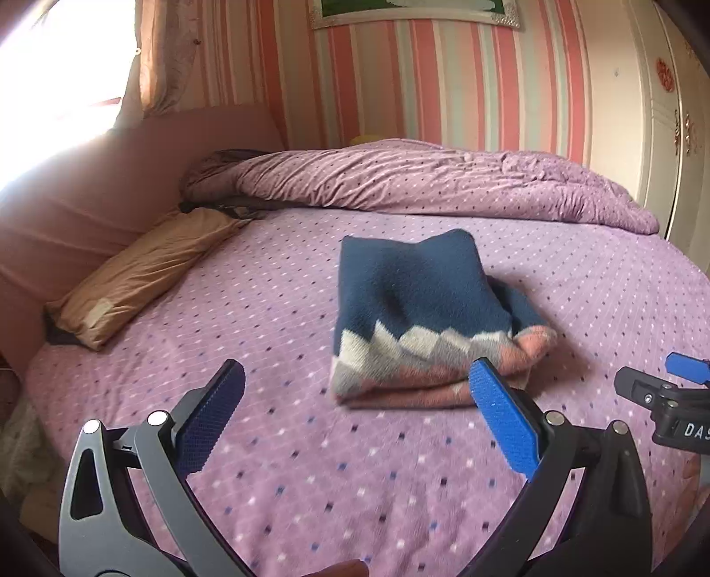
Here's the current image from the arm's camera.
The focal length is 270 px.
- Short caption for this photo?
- Gripper facing folded knitwear on a bed
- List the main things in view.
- Gripper jaws, folded knit garment, bed, bunched quilt, tan pillow, striped wall, cabinet, window
- What's the range from the camera to the spot at (x=160, y=223)?
- 85.1 cm
- Which is closer: the spot at (x=348, y=233), the spot at (x=136, y=352)?
- the spot at (x=136, y=352)
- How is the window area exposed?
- Overexposed, blown out to white
